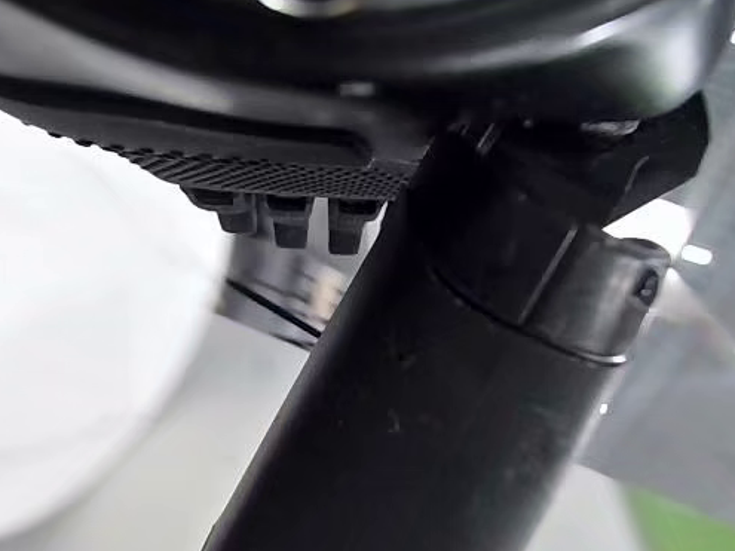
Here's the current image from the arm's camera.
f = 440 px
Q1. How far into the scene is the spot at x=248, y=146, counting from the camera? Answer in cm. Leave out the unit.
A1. 6.6

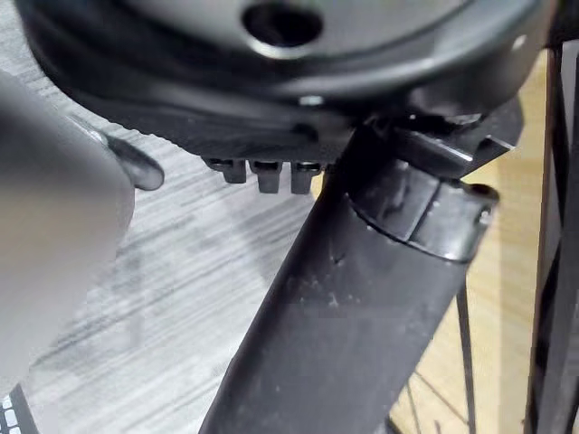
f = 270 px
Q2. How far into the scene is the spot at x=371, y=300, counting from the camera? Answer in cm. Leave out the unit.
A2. 5.8

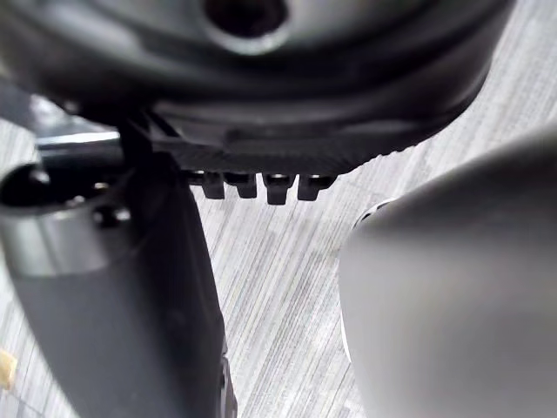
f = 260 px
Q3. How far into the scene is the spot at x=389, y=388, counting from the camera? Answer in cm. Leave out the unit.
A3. 12.6

